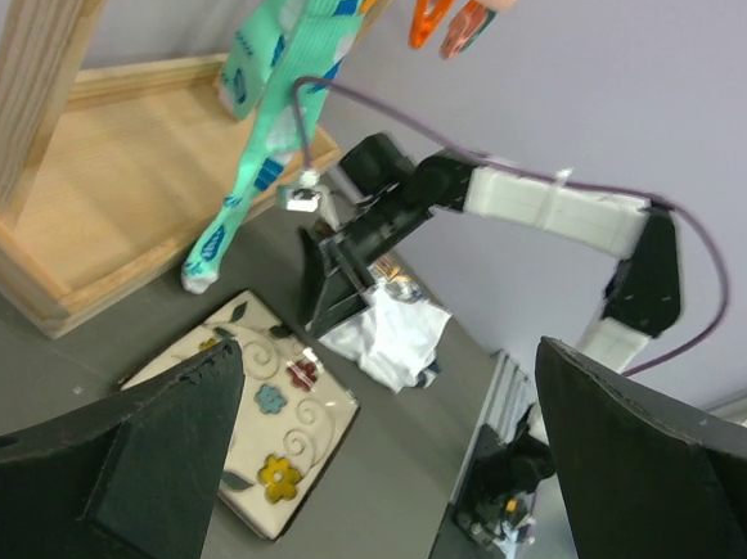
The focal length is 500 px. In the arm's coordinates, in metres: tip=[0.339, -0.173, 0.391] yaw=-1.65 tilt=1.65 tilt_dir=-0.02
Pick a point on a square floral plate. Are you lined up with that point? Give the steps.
Square floral plate: pixel (295, 415)
Spot straight below the gripper: below the image
Offset right in the image ≈ 0.153 m
Offset up in the image ≈ 0.210 m
Image right, in the arm's axes = (cos(yaw), sin(yaw)) = (cos(-1.65), sin(-1.65)) = (-0.079, -0.997)
Image up, in the arm's axes = (-sin(yaw), cos(yaw)) = (0.997, -0.079)
Move = offset right × image right + offset up × image up = 0.153 × (-0.079, -0.997) + 0.210 × (0.997, -0.079) = (0.197, -0.169) m
Target = tip + move = (0.339, -0.173) + (0.197, -0.169) = (0.536, -0.342) m
Length of the move = √(0.197² + (-0.169)²) = 0.260 m
Lined up (within 0.02 m)? 0.260 ≥ 0.02, so no
